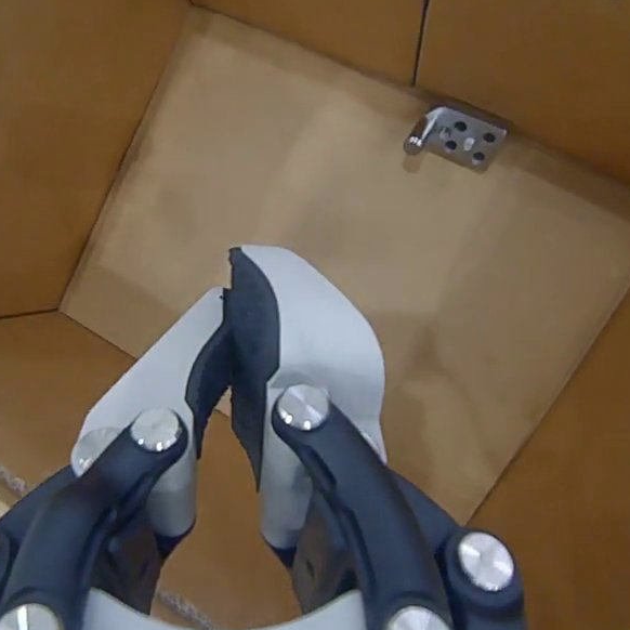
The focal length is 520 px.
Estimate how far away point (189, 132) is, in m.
0.323
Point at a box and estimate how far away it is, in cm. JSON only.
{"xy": [57, 64], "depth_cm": 25.3}
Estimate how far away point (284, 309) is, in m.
0.104
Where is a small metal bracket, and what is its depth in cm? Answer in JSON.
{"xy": [459, 135], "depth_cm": 26.9}
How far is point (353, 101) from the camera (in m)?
0.294
